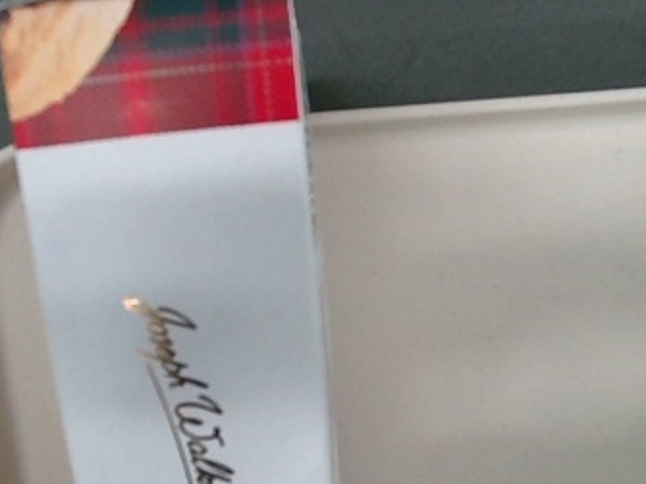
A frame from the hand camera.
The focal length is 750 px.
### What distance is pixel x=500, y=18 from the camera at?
201 mm

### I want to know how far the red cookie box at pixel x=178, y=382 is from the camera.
90 mm

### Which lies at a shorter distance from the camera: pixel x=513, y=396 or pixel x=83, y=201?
pixel x=83, y=201

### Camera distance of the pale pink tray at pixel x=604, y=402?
214 mm

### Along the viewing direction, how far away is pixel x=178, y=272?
88 mm

